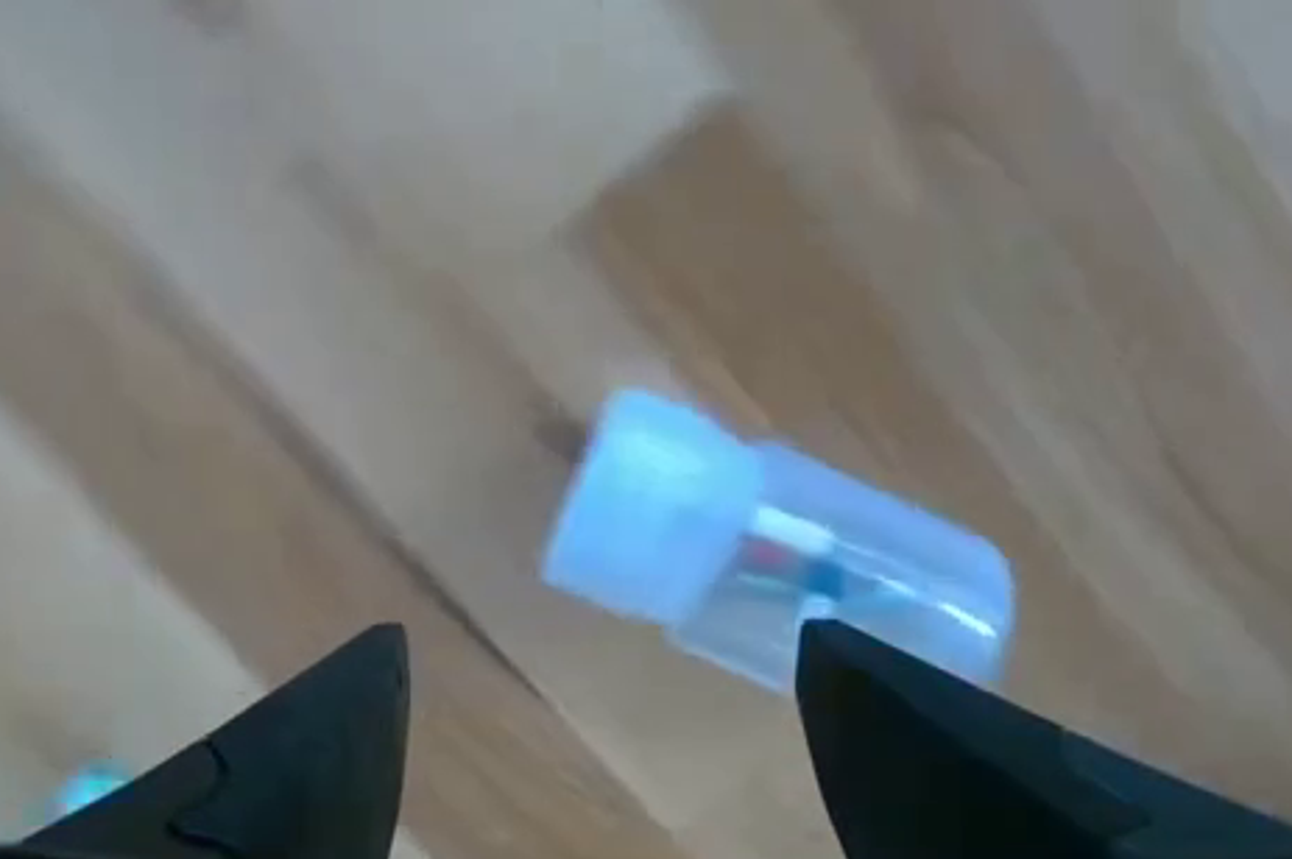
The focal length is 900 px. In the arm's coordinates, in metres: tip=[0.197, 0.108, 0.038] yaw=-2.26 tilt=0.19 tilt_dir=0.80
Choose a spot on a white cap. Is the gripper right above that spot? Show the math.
White cap: pixel (646, 455)
Going straight down, the gripper lands at: (649, 513)
Error right in the picture ≈ 0.000 m
Error up in the picture ≈ 0.014 m
Picture right, in the arm's axes = (cos(yaw), sin(yaw)) = (cos(-2.26), sin(-2.26)) = (-0.636, -0.772)
Picture up, in the arm's axes = (-sin(yaw), cos(yaw)) = (0.772, -0.636)
Move = error right * picture right + error up * picture up = 0.000 * (-0.636, -0.772) + 0.014 * (0.772, -0.636) = (0.011, -0.009) m
Target = tip + move = (0.197, 0.108) + (0.011, -0.009) = (0.208, 0.099) m
Length of the move = sqrt(0.011^2 + (-0.009)^2) = 0.014 m
Lined up (within 0.02 m)? 0.014 < 0.02, so yes
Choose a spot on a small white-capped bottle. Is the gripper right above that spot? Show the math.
Small white-capped bottle: pixel (752, 559)
Going straight down, the gripper lands at: (649, 513)
Error right in the picture ≈ 0.018 m
Error up in the picture ≈ -0.001 m
Picture right, in the arm's axes = (cos(yaw), sin(yaw)) = (cos(-2.26), sin(-2.26)) = (-0.636, -0.772)
Picture up, in the arm's axes = (-sin(yaw), cos(yaw)) = (0.772, -0.636)
Move = error right * picture right + error up * picture up = 0.018 * (-0.636, -0.772) + (-0.001) * (0.772, -0.636) = (-0.012, -0.013) m
Target = tip + move = (0.197, 0.108) + (-0.012, -0.013) = (0.185, 0.095) m
Length of the move = sqrt((-0.012)^2 + (-0.013)^2) = 0.018 m
Lined up (within 0.02 m)? 0.018 < 0.02, so yes
